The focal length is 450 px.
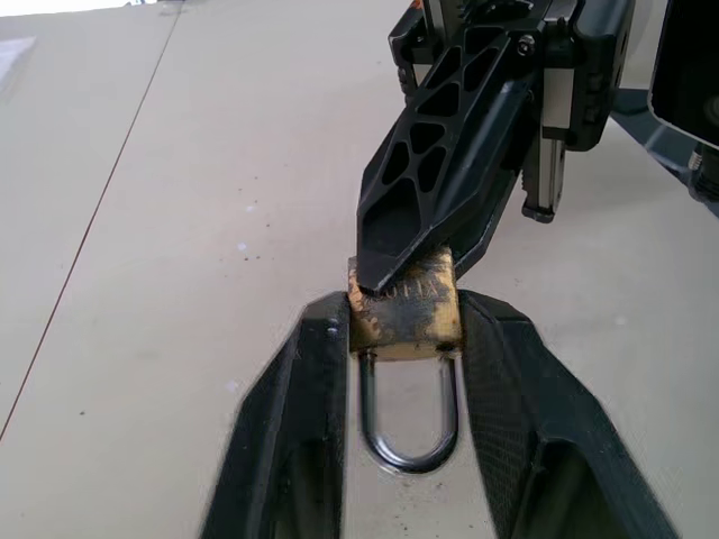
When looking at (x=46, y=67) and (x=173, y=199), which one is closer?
(x=173, y=199)

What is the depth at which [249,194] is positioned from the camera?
0.29 metres

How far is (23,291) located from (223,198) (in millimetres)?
125

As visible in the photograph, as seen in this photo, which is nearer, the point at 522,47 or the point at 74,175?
the point at 522,47

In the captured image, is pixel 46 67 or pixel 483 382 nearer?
pixel 483 382

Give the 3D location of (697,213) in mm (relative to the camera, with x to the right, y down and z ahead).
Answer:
(203, -34, 265)

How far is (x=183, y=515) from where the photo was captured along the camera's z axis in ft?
0.55

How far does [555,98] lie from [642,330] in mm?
149

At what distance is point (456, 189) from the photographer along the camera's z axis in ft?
0.32

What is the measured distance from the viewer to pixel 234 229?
273mm

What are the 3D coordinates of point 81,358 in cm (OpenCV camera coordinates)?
(-13.7, 4.4, 21.8)

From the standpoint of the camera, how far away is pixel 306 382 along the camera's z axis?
6.6 cm

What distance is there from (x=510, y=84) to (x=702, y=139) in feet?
0.18

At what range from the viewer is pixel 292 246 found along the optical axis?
10.29 inches

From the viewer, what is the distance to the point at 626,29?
107 millimetres

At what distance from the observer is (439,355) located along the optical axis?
9.2 cm

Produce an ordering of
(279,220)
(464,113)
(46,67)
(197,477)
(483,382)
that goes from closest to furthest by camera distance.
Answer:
(483,382)
(464,113)
(197,477)
(279,220)
(46,67)

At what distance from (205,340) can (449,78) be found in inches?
6.74

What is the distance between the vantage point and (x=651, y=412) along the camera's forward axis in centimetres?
18.6

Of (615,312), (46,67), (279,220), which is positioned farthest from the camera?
(46,67)

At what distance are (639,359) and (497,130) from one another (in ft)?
0.52

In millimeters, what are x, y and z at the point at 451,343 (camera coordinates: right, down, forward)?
(18, 15, 89)

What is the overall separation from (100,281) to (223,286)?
0.07 meters
